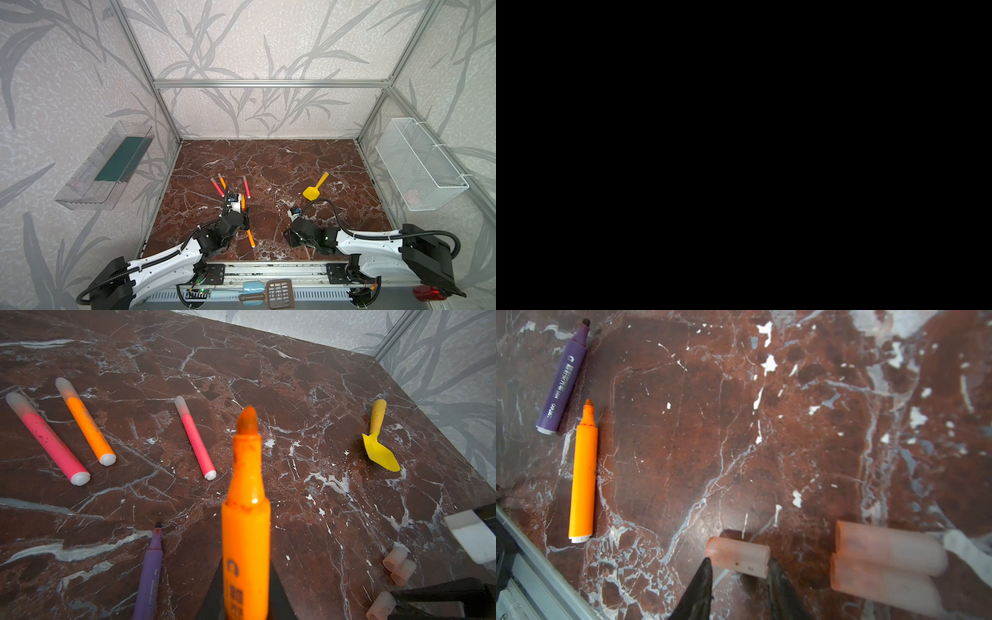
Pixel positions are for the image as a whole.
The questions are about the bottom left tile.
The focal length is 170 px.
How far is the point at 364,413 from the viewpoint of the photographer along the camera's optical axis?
0.422 m

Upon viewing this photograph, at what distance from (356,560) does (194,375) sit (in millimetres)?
368

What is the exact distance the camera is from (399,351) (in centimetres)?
63.7

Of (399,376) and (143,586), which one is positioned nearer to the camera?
(143,586)

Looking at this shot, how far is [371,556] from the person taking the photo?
0.235 meters

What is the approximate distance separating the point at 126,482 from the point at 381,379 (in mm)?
736

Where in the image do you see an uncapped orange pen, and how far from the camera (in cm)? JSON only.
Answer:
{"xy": [245, 498], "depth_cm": 4.8}

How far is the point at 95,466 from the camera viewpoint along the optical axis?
19.4cm

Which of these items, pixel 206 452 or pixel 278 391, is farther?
pixel 278 391

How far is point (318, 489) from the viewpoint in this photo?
0.267 m

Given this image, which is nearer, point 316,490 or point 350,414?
point 316,490

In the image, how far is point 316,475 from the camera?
0.280 m

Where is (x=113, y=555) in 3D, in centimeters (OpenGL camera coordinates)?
(-12.4, -7.9, -16.1)

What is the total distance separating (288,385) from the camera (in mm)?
389

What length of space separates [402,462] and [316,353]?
36.2 centimetres

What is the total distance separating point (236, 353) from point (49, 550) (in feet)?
1.366

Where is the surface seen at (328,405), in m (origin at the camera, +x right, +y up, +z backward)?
(0.186, 0.126, -0.396)

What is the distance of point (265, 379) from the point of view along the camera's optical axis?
0.375 metres
